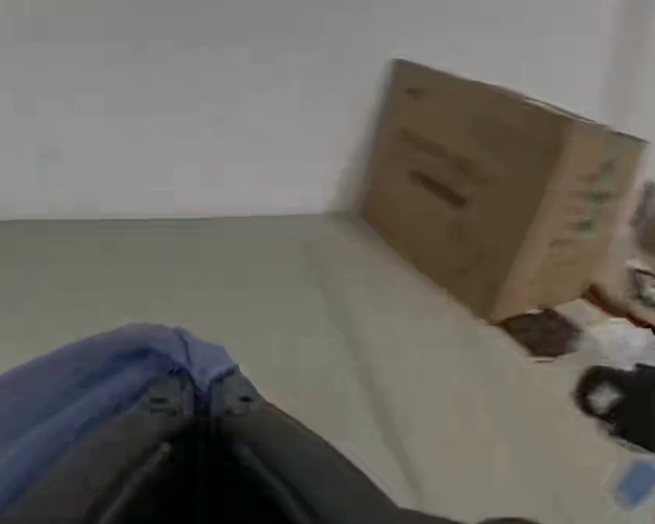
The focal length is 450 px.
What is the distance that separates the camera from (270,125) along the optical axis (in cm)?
115.0

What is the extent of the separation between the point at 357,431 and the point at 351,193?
0.901 m

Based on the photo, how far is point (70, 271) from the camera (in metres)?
0.791

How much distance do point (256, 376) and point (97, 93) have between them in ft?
2.342

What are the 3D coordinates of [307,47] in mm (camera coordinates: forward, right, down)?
(1088, -33, -560)

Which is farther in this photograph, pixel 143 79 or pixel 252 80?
pixel 252 80

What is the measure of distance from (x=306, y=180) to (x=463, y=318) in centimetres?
60.0

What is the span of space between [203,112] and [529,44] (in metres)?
1.290

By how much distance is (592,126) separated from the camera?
0.902m

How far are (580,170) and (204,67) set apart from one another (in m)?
0.935

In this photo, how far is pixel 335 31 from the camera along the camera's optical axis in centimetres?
110.8

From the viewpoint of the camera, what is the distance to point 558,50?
63.91 inches

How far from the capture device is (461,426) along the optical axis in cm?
72.0

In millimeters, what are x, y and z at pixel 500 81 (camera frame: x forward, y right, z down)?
(1495, 662, -614)

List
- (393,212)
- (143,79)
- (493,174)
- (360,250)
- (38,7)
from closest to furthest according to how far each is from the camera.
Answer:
(38,7) < (143,79) < (493,174) < (360,250) < (393,212)

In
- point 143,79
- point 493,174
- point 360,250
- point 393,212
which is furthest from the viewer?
point 393,212

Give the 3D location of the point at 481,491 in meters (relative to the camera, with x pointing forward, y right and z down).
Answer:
(0.606, 0.245, 0.340)

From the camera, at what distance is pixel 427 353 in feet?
2.889

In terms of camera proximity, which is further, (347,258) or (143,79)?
(347,258)

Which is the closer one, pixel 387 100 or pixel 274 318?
pixel 274 318

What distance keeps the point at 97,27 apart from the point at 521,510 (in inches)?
47.46

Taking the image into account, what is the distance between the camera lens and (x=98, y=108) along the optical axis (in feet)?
2.891

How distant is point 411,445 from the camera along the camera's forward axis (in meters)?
0.659
